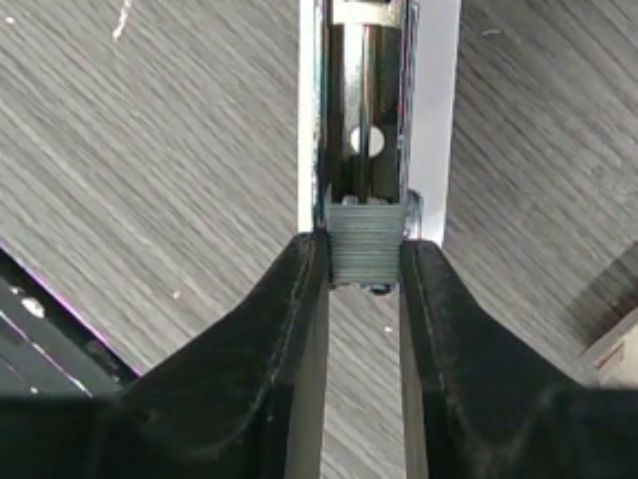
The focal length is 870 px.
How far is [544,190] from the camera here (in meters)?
0.194

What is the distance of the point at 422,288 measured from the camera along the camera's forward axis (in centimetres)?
11.7

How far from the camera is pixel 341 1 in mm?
136

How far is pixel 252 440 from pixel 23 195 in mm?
168

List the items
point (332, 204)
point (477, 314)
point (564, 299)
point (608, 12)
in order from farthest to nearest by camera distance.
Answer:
point (564, 299) → point (608, 12) → point (332, 204) → point (477, 314)

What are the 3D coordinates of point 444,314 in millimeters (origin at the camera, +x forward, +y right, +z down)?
(106, 15, 9)

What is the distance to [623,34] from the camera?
0.585 ft

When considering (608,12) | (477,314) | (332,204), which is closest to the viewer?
(477,314)

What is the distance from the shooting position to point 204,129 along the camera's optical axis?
0.667 ft

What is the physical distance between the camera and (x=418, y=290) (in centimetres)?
11.6

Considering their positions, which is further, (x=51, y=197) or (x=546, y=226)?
(x=51, y=197)

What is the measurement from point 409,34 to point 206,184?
0.264 feet

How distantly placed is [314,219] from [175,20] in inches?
2.69

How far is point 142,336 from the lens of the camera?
226 millimetres

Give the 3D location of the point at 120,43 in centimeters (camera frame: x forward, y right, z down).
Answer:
(19.9, -4.6, -4.5)

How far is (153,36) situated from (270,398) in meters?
0.134

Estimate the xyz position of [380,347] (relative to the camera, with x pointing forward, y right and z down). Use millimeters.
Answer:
(216, 15, 26)

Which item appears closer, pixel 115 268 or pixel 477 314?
pixel 477 314

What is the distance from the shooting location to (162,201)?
212 mm

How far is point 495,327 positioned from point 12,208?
15.4 cm

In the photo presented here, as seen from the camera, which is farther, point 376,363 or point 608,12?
point 376,363

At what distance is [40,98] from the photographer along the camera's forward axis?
0.682 ft
